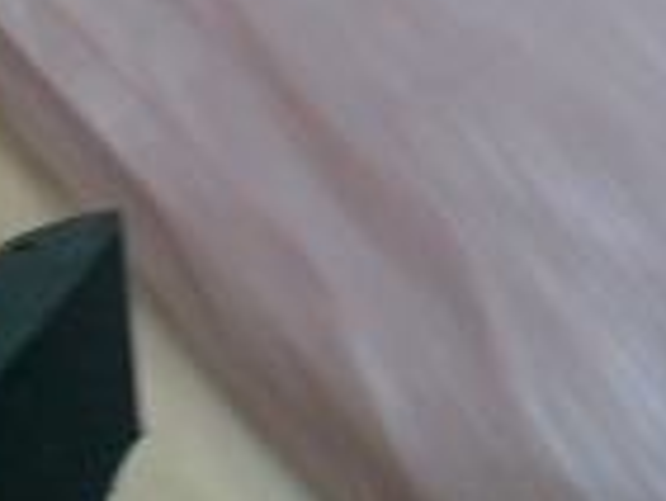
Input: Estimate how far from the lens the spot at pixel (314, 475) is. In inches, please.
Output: 6.0 in
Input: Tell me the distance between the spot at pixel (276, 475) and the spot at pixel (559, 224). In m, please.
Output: 0.059 m
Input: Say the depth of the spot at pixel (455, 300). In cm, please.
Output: 16.0 cm
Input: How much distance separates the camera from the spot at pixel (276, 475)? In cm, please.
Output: 15.5 cm
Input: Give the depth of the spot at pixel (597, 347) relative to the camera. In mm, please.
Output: 153 mm
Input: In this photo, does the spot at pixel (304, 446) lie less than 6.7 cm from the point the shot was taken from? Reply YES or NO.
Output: NO
